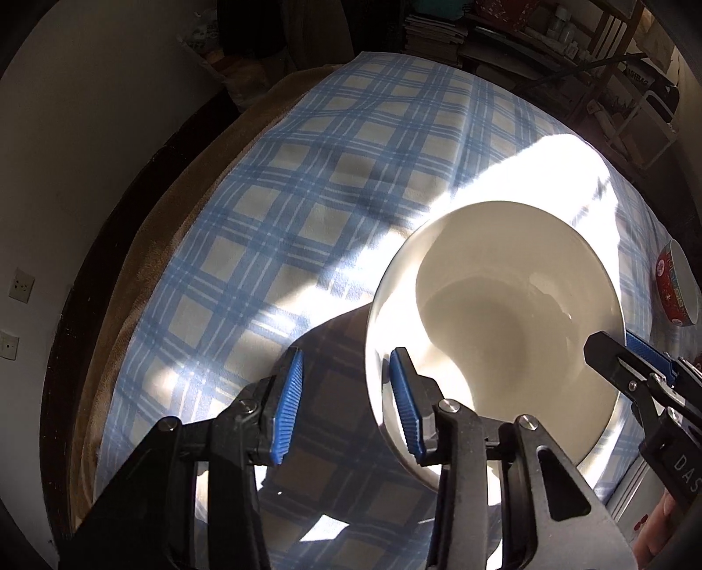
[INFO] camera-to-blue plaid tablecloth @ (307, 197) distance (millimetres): 190
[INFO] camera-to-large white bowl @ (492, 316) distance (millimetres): 146
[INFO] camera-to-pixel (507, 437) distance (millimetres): 63
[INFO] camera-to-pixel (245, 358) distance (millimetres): 151
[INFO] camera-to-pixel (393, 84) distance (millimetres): 245
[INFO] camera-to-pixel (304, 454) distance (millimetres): 131
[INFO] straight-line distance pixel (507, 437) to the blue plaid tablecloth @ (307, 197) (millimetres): 186
